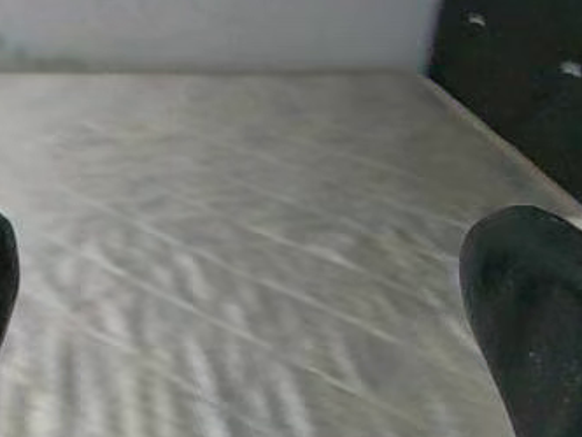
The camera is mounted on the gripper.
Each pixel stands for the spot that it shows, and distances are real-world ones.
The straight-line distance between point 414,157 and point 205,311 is 48.9 centimeters.
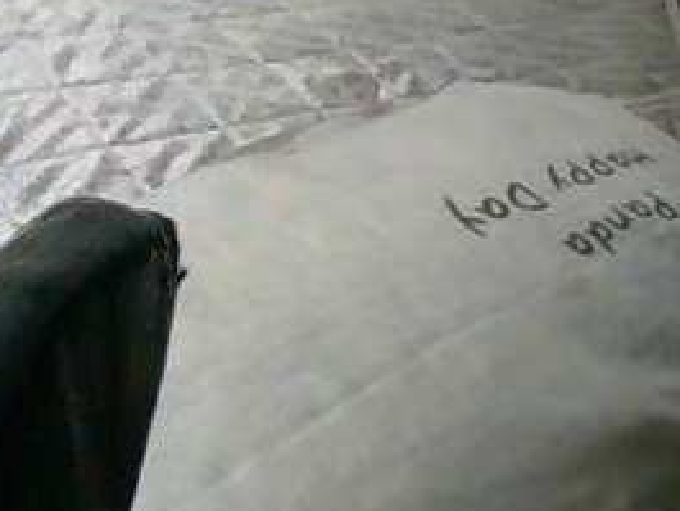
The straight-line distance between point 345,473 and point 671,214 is 25.6 centimeters.
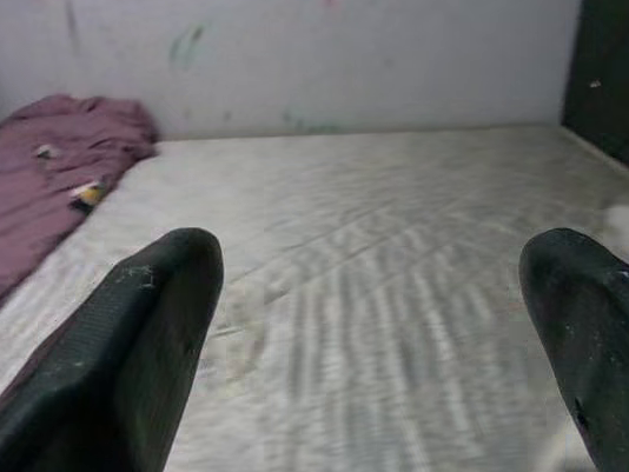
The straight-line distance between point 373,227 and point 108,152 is 75.9 centimeters.
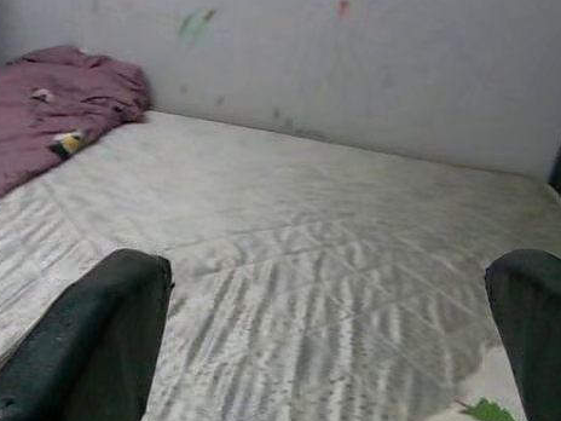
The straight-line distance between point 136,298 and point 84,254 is 79.1 centimeters.
